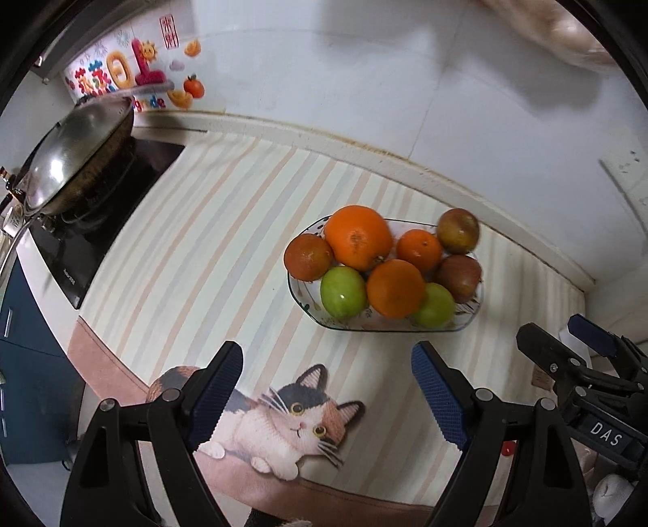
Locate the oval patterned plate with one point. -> x=389, y=326
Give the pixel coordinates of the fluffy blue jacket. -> I can't see the fluffy blue jacket here.
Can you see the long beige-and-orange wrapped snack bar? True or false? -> False.
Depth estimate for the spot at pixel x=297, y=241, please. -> 11 inches.
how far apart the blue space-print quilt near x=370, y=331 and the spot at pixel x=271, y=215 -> I can't answer that: there isn't a blue space-print quilt in the photo.
